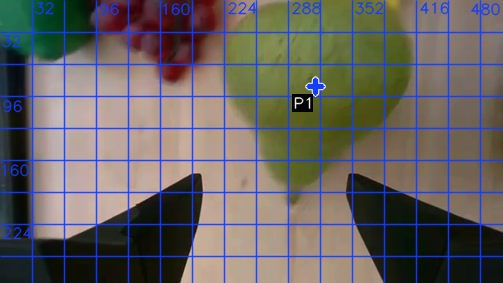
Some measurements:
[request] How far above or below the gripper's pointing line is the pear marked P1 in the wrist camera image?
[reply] up by 44 millimetres
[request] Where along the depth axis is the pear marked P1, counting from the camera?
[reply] about 89 millimetres
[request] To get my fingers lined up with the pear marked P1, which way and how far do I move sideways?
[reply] right by 12 millimetres
